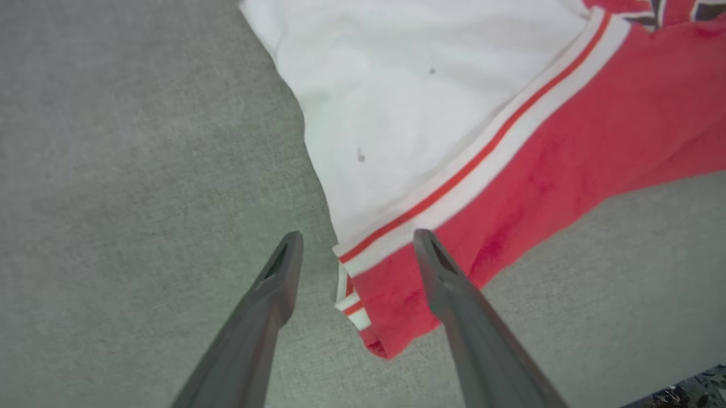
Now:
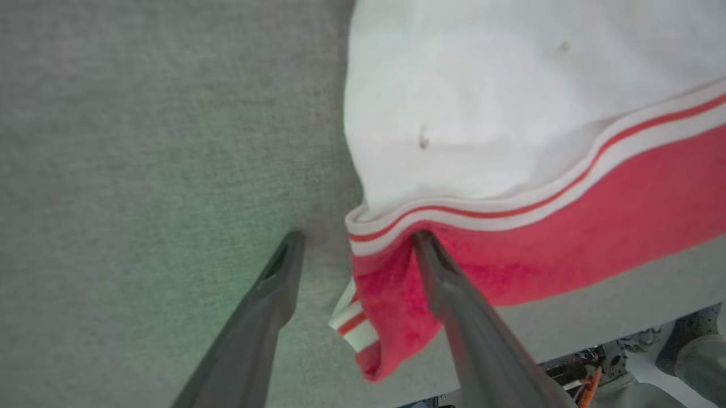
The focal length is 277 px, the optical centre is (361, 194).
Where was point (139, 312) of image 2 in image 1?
out of view
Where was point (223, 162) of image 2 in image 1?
[292, 328]
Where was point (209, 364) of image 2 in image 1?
on the gripper
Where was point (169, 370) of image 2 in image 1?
out of view
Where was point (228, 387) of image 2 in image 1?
on the gripper
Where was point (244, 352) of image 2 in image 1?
on the gripper
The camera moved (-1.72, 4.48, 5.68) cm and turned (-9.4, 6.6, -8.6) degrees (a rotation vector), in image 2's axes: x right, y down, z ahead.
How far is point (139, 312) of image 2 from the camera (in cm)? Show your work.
In image 1: out of view, so can't triangulate
Depth by eye ≈ 9.2 cm
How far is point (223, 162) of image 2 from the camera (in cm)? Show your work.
In image 1: (292, 328)
Lens distortion: small
Without the rotation = (292, 328) rotated by (9.4, -6.6, 8.6) degrees = (247, 266)
Disparity in y = 266 − 162 = 104 px
Pixels from centre = 266 − 194 = 72 px
Depth = (focal length × move down − pixels from centre × move ahead) / disparity = (277 × 4.48 − 72 × 5.68) / 104 = (1240.96 − 408.96) / 104 = 832 / 104 = 8.0 cm
